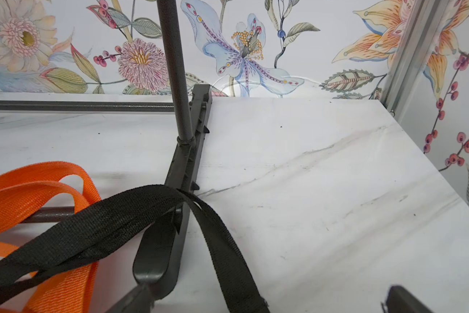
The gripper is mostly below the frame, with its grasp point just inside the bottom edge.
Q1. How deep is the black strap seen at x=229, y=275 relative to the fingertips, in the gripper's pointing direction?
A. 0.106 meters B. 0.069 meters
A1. B

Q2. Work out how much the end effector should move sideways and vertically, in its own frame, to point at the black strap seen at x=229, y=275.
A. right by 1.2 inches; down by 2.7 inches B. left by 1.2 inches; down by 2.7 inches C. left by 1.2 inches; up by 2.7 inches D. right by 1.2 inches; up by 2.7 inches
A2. B

